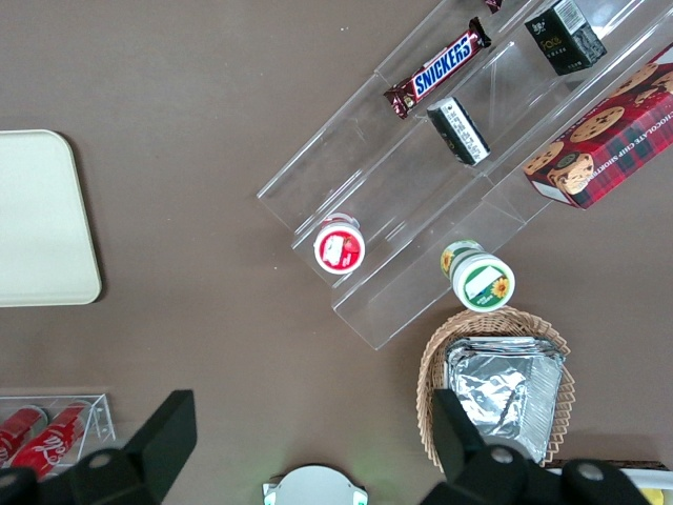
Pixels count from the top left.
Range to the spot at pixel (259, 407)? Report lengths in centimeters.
around 68.8 cm
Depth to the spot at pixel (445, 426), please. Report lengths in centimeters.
around 12.1 cm
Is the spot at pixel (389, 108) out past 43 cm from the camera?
yes
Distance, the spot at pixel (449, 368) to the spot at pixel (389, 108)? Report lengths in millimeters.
around 370 mm
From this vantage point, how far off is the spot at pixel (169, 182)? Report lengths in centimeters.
around 58.5 cm
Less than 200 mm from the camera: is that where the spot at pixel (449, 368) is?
no
